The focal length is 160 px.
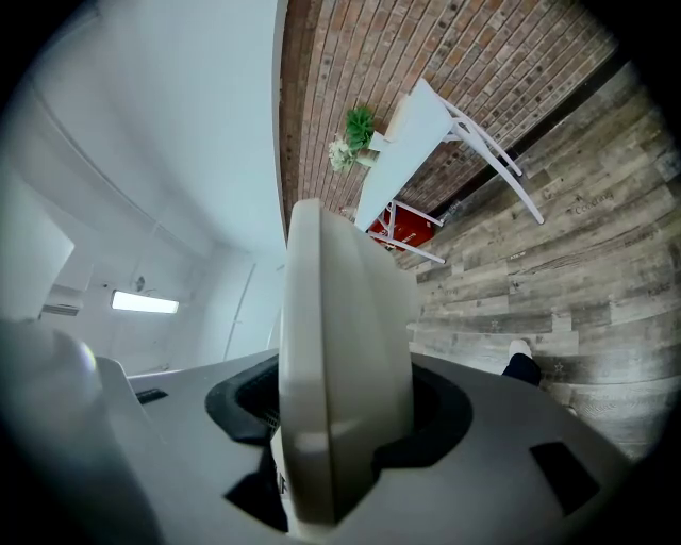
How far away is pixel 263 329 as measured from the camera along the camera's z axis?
2.897 meters

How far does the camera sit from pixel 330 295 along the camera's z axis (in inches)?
2.78

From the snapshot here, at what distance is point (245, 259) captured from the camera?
122.89 inches

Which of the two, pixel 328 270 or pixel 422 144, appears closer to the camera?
pixel 328 270

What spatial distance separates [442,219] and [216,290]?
383.4 cm

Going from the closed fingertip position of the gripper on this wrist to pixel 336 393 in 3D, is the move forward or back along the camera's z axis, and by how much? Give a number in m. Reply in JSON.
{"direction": "back", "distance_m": 0.052}

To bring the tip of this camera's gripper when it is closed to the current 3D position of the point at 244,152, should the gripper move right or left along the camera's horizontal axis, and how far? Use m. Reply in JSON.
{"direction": "left", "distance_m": 0.702}

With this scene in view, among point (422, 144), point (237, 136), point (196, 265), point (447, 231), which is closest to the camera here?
point (422, 144)

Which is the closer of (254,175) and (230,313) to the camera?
(254,175)

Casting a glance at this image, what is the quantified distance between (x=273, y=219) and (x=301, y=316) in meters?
1.996

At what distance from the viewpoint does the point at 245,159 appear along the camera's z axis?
1.000m

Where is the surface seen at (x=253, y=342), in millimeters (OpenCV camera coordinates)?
(-1665, 1411, 2787)

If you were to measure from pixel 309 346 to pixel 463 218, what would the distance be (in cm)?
138.5

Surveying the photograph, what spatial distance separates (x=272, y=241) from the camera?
7.884 ft

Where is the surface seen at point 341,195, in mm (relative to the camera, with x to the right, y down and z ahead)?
(23, -695, 1400)

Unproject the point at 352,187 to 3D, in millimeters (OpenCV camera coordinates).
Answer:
(121, -708, 1282)

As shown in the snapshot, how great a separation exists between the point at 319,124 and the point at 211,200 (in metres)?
1.677

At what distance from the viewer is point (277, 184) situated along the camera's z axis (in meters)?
1.238

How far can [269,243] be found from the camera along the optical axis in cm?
250.7

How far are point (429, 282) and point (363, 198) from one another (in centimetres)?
84.6

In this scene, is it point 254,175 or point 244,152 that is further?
point 254,175

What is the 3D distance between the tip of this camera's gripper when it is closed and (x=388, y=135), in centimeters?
93.4

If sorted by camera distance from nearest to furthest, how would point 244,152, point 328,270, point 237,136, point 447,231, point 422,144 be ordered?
1. point 328,270
2. point 422,144
3. point 237,136
4. point 244,152
5. point 447,231

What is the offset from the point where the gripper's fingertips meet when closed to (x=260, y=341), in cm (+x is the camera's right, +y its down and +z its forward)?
(-153.6, 134.0, 272.1)

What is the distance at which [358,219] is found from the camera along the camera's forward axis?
3.159 ft

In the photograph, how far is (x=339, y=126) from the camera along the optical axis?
796 millimetres

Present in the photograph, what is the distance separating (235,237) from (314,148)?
7.834ft
